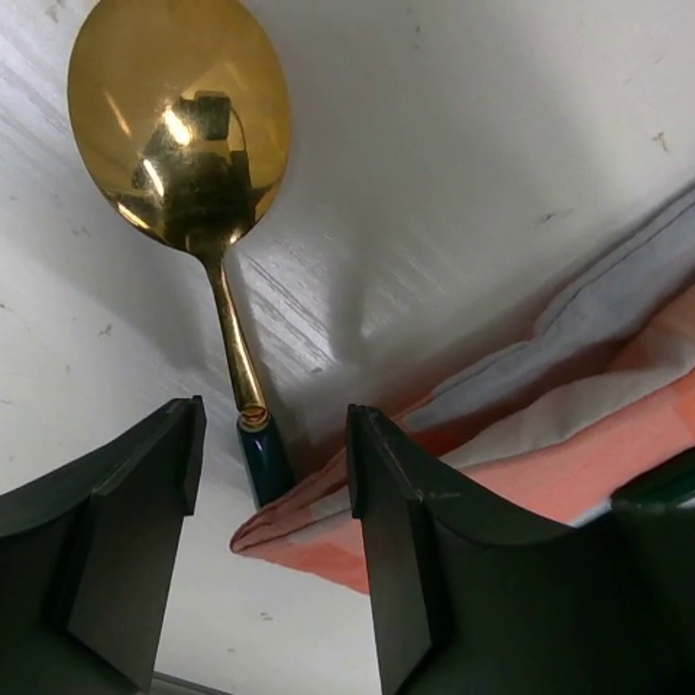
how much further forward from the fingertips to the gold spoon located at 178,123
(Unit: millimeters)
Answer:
It's 18 mm.
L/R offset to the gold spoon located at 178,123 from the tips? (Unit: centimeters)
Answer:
1.6 cm to the left or so.
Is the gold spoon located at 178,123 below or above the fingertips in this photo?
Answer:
In the photo, the gold spoon located at 178,123 is above the fingertips.
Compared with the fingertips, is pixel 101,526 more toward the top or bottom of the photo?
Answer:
Pixel 101,526 is nearer the bottom of the photo than the fingertips.
